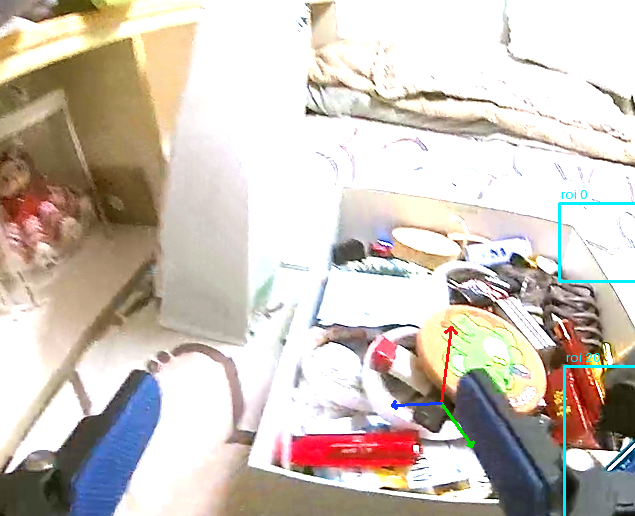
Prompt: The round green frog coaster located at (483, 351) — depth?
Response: ~25.2 cm

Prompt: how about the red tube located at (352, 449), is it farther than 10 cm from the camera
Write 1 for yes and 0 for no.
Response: 1

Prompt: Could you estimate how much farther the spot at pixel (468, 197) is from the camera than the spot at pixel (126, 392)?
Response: ~54.7 cm

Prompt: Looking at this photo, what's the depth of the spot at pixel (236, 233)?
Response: ~31.5 cm

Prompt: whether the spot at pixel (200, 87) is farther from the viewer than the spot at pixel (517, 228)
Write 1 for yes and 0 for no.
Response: 0

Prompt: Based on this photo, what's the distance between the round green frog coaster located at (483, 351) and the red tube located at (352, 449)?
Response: ~10.7 cm

